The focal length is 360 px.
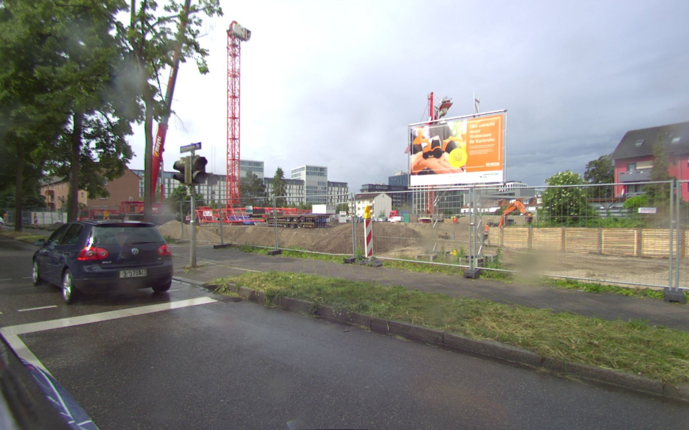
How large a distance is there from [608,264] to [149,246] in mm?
31347

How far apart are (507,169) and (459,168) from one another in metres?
1.34

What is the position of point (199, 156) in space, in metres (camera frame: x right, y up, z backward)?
(-3.88, 1.56, -9.93)

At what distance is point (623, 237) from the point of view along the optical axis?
33.5 m

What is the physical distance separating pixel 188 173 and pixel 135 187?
2974 inches

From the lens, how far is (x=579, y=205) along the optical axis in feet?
121

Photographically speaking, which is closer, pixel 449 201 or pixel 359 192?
pixel 449 201

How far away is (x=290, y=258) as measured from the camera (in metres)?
11.6

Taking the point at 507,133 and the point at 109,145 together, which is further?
the point at 109,145

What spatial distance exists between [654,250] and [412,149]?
33.2m

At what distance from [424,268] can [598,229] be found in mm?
34321

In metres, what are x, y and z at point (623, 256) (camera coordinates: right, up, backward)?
(26.45, -3.83, -33.36)

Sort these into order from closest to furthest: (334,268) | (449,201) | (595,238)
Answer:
(449,201), (334,268), (595,238)

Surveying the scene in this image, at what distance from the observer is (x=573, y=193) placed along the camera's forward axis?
3682 cm

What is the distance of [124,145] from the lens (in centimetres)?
1874

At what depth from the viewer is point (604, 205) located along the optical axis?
138 feet

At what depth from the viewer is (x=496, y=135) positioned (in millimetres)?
10380

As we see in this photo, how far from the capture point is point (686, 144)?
140 feet

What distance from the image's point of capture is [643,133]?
49512 millimetres

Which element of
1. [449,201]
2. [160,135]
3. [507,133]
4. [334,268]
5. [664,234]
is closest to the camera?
[449,201]

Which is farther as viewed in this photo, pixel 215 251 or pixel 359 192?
pixel 215 251

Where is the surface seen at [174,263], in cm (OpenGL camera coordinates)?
(-289, -86, -629)

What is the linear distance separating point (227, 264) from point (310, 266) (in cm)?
251
